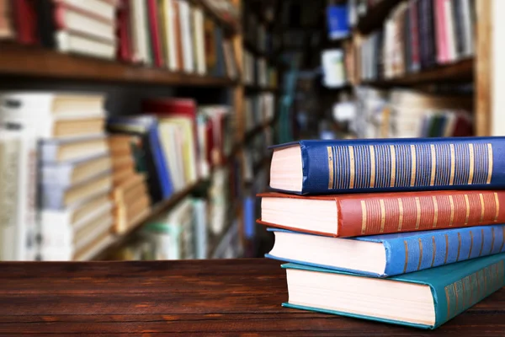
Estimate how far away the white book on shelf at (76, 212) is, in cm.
109.6
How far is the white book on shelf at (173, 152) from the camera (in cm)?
198.4
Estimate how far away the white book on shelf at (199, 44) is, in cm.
244.1
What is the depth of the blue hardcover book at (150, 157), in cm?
177.1
